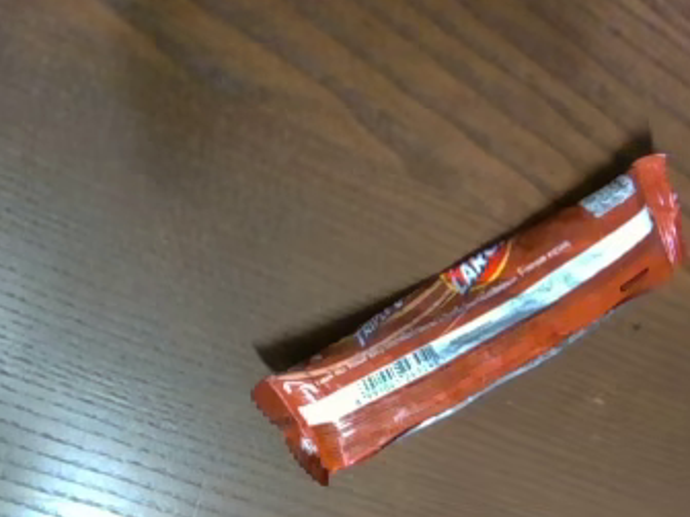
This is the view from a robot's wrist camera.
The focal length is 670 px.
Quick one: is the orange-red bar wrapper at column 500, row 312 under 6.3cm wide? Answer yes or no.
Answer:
yes
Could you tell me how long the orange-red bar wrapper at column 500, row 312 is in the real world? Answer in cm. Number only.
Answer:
17.1
